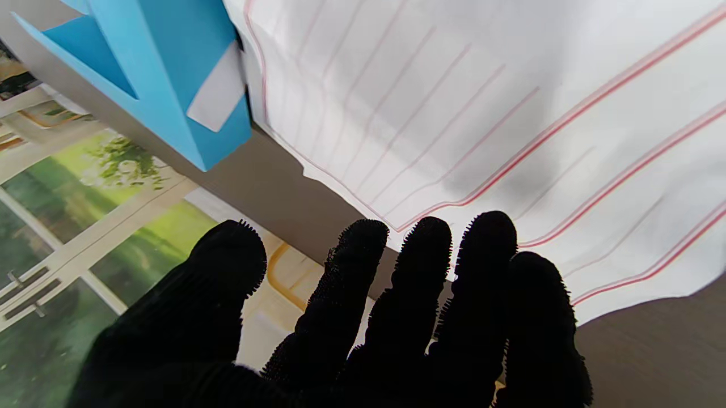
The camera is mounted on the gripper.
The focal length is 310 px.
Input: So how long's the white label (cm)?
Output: 5.1
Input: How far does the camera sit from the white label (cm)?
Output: 21.8
